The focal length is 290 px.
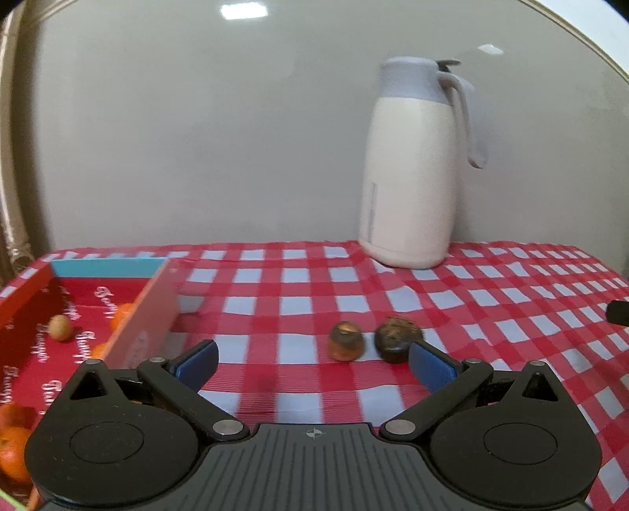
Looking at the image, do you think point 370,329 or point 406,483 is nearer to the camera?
point 406,483

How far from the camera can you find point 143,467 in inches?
1.62

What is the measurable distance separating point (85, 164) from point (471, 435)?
605mm

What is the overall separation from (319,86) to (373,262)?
0.891 ft

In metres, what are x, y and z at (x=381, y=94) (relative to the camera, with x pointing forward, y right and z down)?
(0.305, 0.081, -0.215)

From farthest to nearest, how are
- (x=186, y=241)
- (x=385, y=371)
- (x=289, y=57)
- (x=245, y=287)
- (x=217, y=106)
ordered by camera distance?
1. (x=186, y=241)
2. (x=217, y=106)
3. (x=289, y=57)
4. (x=245, y=287)
5. (x=385, y=371)

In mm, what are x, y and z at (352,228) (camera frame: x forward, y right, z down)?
(474, 61, -69)

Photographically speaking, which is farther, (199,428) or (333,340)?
(333,340)

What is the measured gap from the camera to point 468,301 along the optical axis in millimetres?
286

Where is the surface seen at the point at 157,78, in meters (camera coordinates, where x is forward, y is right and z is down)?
(0.341, -0.250, -0.306)

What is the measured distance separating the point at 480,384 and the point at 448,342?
175 mm

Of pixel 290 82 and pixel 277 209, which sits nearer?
pixel 290 82

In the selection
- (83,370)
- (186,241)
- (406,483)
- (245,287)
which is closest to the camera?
(406,483)

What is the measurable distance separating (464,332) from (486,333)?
29mm

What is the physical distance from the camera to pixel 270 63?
13.88 inches

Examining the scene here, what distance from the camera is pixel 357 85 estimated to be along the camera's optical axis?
375 millimetres

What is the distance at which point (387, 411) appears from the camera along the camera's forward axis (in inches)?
6.87

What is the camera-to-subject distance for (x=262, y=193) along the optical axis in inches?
17.39

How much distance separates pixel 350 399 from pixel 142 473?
164 mm

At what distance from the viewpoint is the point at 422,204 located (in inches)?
12.62

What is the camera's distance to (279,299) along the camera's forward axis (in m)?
0.30

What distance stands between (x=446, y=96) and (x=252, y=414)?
0.36 m

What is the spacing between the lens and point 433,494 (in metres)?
0.04
